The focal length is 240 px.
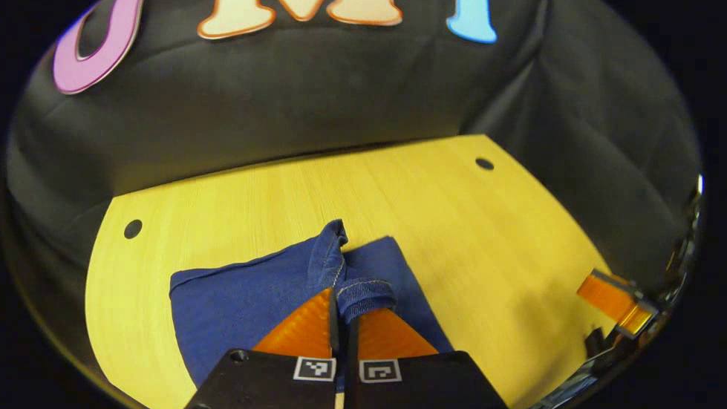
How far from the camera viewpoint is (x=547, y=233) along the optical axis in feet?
1.22

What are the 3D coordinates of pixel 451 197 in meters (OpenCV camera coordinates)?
(0.167, -0.014, 0.430)

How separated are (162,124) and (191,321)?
0.37 metres

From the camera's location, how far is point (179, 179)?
16.40 inches

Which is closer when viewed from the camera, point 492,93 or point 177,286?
point 177,286

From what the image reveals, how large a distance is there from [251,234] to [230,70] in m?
0.30

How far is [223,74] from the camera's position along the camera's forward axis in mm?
265

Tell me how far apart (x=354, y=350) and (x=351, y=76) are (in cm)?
41.0

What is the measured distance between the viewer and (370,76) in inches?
13.99

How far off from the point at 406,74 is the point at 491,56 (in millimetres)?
231

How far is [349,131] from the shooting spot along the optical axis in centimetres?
45.1

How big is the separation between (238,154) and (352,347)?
0.45m

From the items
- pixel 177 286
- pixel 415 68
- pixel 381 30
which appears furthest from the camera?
pixel 415 68

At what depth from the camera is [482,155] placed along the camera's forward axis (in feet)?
1.80

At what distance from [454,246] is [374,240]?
0.421 ft

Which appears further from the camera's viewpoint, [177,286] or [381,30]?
[381,30]

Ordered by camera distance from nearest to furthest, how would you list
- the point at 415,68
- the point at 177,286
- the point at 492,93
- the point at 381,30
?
the point at 177,286, the point at 381,30, the point at 415,68, the point at 492,93

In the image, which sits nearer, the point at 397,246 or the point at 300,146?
the point at 397,246

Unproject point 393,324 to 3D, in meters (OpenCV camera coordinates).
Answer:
(0.015, 0.067, 0.103)

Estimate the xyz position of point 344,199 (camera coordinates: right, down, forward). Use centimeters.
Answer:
(-3.3, -1.0, 42.0)

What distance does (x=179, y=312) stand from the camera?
0.628 feet

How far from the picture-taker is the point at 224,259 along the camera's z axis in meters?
0.32

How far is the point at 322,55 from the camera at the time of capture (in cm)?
29.5
